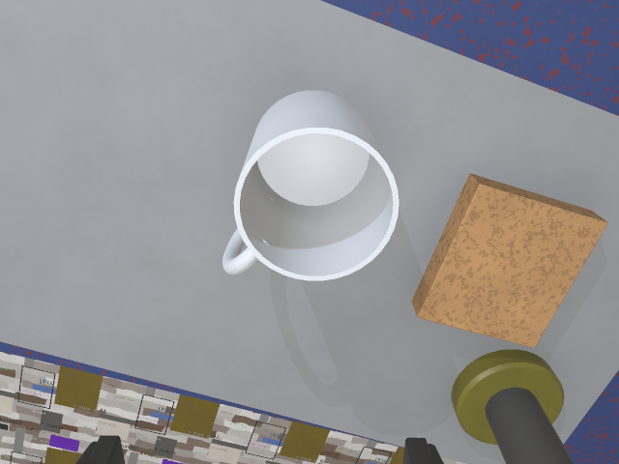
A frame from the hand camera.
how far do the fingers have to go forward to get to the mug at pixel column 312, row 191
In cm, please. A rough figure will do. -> approx. 25cm
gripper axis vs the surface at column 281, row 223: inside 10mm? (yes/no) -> no
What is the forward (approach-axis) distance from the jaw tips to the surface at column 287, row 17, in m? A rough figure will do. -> approx. 0.26m
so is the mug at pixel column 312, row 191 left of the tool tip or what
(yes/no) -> no
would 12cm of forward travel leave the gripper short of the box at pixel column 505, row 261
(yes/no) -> yes
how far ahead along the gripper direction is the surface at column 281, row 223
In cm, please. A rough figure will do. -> approx. 21cm
